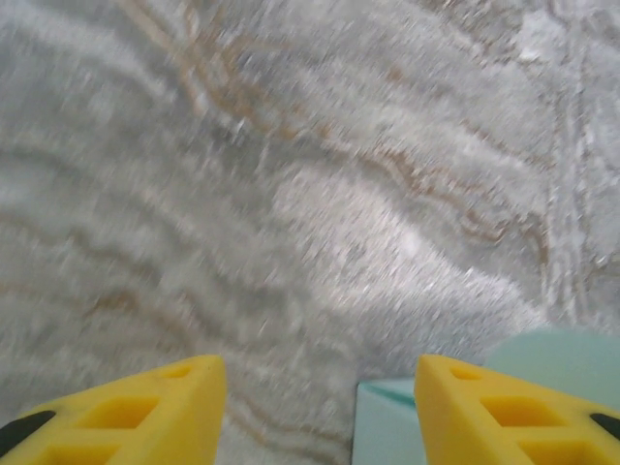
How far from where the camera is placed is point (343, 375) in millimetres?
145

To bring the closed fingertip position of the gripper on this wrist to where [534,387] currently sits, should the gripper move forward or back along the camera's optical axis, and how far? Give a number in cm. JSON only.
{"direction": "back", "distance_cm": 2.0}

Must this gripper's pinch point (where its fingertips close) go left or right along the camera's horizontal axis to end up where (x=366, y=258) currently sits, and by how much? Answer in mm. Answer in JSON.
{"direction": "right", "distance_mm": 20}

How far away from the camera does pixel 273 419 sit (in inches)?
5.14

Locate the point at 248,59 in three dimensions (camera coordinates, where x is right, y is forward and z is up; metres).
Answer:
(-0.024, 0.135, 0.062)

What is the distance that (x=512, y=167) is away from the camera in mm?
203

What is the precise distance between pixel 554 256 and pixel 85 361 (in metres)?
0.232

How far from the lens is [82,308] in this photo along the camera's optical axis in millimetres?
106

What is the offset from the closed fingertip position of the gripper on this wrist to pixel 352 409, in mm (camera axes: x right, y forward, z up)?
(13, 53, -33)

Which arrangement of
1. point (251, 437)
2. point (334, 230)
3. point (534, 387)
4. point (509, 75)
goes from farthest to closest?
point (509, 75), point (334, 230), point (251, 437), point (534, 387)

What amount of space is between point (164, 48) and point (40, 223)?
65 millimetres

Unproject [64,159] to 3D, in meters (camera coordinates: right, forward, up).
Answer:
(-0.071, 0.106, 0.021)

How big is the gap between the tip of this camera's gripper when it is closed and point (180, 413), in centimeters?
3.6

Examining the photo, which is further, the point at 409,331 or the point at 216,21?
the point at 409,331

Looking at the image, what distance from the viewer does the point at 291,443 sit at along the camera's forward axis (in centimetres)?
13.3

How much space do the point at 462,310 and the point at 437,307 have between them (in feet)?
0.054

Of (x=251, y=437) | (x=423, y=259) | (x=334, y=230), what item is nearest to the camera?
(x=251, y=437)

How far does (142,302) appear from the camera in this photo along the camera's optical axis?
0.373 feet

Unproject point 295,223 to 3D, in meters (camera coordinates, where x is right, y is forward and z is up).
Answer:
(-0.007, 0.140, 0.004)

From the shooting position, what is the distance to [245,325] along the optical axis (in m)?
0.128

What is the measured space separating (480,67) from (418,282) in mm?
119

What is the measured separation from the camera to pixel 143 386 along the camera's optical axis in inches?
2.88

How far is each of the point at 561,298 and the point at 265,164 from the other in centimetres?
19.0

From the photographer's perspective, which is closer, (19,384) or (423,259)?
(19,384)

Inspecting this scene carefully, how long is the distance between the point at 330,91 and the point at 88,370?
126 mm

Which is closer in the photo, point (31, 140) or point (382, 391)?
point (31, 140)

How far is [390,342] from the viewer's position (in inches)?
6.17
